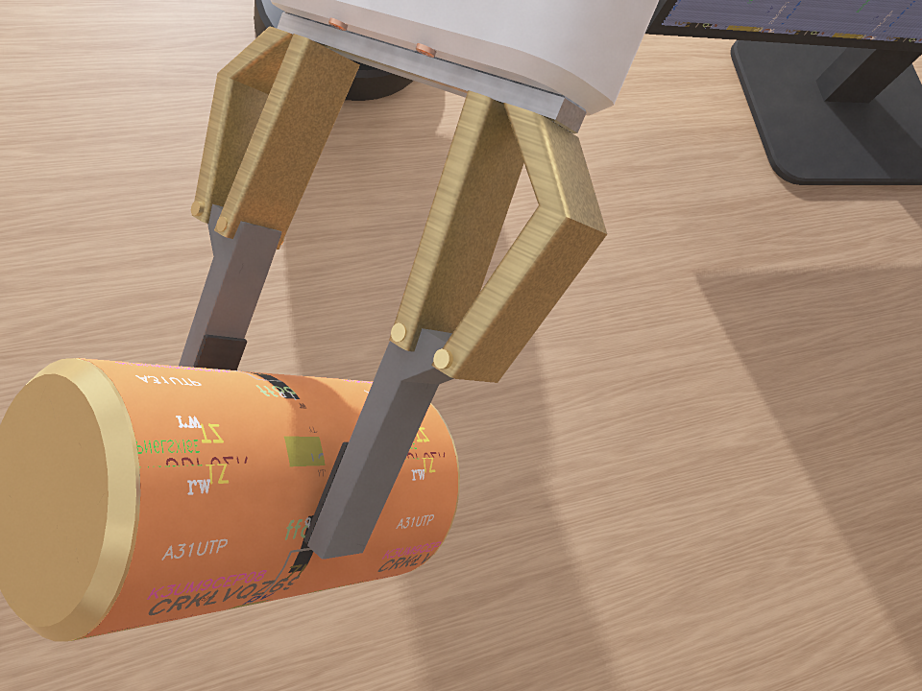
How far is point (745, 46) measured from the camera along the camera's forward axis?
0.792m

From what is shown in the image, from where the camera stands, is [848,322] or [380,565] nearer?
[380,565]

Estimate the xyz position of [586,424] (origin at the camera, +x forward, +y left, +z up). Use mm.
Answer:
(596, -92, -58)

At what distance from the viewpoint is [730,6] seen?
0.628 meters

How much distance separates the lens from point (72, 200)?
0.559 meters

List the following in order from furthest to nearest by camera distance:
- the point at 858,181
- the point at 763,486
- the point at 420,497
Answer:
the point at 858,181 > the point at 763,486 > the point at 420,497

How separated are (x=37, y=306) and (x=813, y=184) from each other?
653mm

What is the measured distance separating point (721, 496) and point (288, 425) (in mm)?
465

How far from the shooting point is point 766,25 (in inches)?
25.84

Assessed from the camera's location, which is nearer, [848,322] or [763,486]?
[763,486]

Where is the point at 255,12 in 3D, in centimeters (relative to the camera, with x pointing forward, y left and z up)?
(63.4, 16.0, 25.9)

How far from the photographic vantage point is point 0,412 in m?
0.494

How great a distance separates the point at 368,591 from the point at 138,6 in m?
0.478

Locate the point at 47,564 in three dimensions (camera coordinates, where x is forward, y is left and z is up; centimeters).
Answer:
(18.5, 9.4, -5.0)

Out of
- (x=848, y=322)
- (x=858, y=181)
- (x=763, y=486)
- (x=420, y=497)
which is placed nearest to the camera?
(x=420, y=497)

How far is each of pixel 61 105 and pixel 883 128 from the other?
0.734 metres

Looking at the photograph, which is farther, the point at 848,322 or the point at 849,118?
the point at 849,118

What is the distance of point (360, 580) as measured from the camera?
0.251m

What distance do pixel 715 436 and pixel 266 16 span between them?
46.8 centimetres

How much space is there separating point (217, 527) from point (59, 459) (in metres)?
0.039

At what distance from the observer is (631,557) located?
56.5cm

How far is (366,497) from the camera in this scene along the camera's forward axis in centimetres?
20.9

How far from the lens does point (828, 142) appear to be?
770mm
